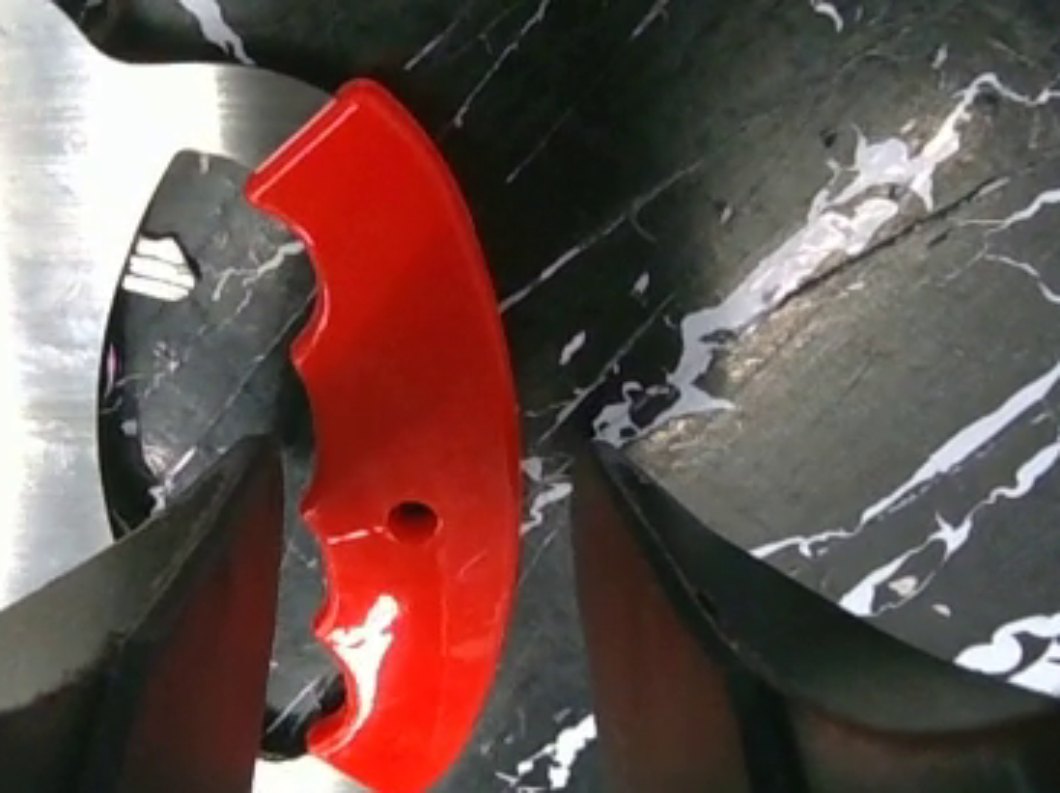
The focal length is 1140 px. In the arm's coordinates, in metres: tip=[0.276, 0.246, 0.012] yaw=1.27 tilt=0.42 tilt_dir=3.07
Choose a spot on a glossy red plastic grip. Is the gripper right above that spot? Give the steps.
Glossy red plastic grip: pixel (404, 447)
Where the gripper would land: (423, 460)
Error right in the image ≈ -0.001 m
Error up in the image ≈ 0.005 m
Image right, in the arm's axes = (cos(yaw), sin(yaw)) = (cos(1.27), sin(1.27)) = (0.296, 0.955)
Image up, in the arm's axes = (-sin(yaw), cos(yaw)) = (-0.955, 0.296)
Move = error right · image right + error up · image up = -0.001 · (0.296, 0.955) + 0.005 · (-0.955, 0.296) = (-0.005, 0.001) m
Target = tip + move = (0.276, 0.246) + (-0.005, 0.001) = (0.271, 0.247) m
Distance to move = √((-0.005)² + 0.001²) = 0.005 m
Lined up (within 0.02 m)? 0.005 < 0.02, so yes
